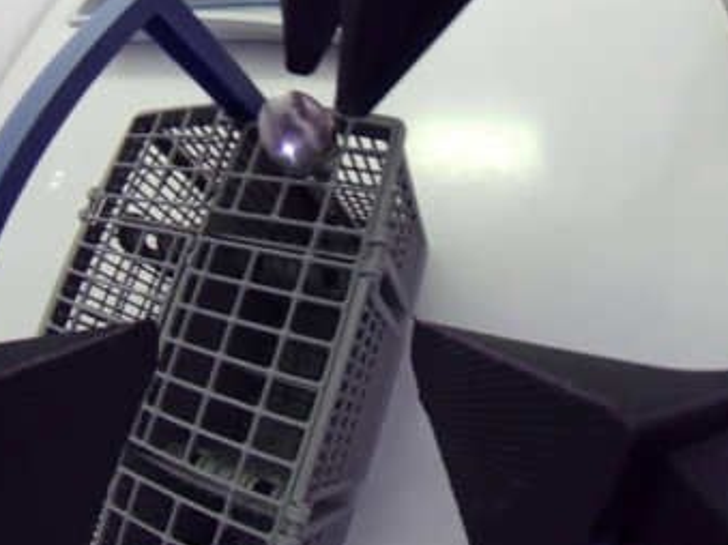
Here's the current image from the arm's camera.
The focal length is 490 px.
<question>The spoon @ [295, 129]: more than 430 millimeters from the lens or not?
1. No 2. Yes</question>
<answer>1</answer>
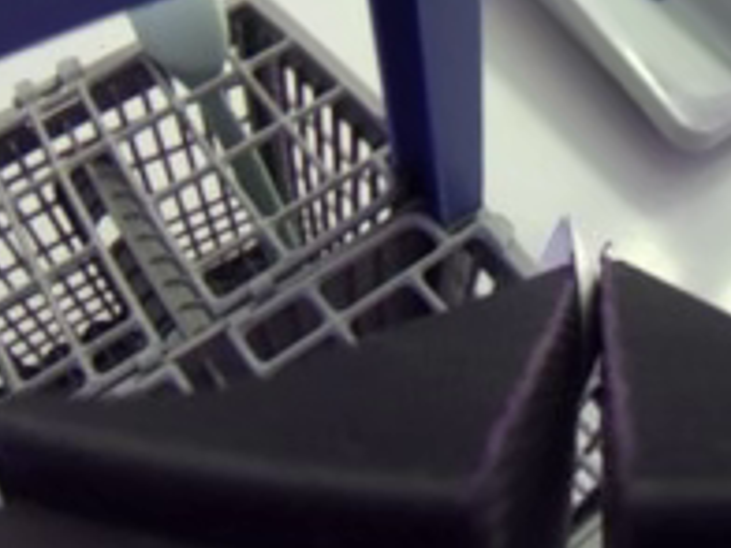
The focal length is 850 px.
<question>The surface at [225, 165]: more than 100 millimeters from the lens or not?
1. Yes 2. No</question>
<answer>1</answer>
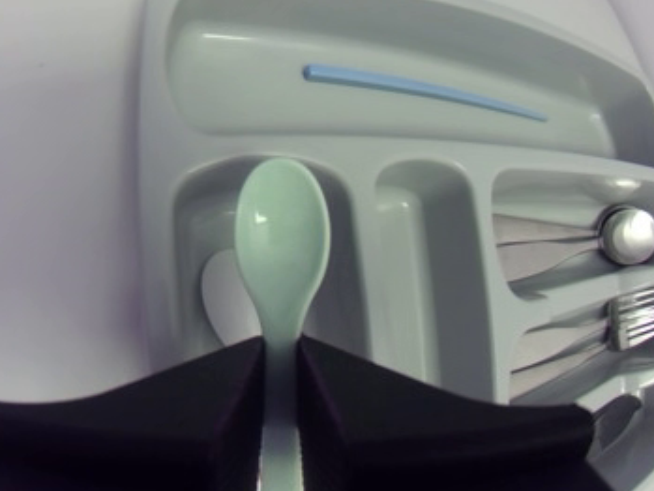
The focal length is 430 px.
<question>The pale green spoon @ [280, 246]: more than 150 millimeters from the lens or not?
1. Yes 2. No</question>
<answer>2</answer>
